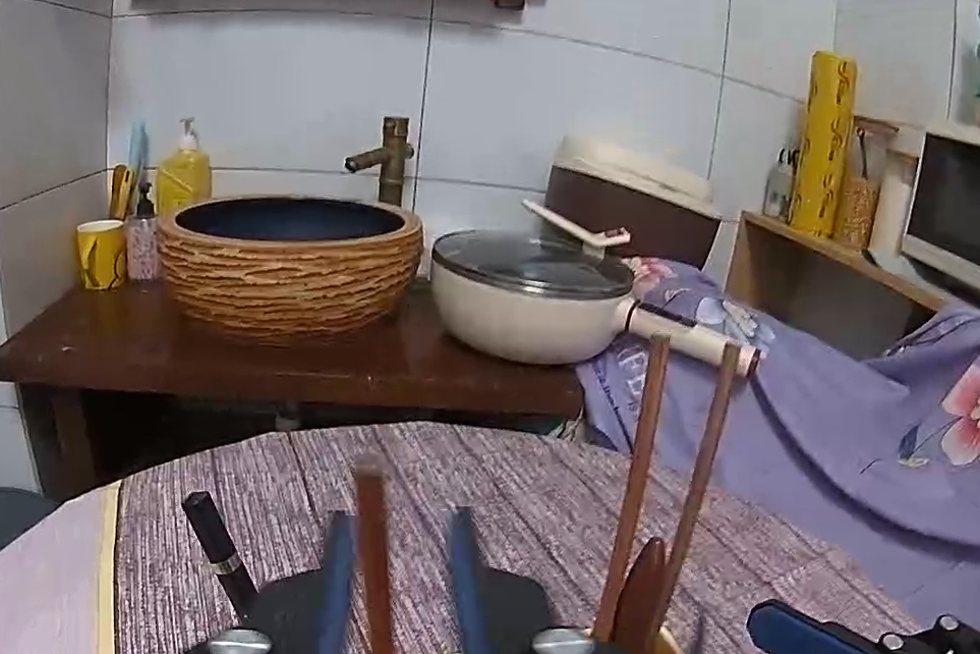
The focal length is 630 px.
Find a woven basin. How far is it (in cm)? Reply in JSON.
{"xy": [254, 266], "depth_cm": 71.0}
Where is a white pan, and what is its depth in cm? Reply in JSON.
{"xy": [520, 298], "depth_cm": 73.2}
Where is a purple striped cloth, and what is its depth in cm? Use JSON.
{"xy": [543, 500], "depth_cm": 53.1}
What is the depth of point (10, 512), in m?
0.786
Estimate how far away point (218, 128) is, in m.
1.032
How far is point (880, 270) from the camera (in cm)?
75.6
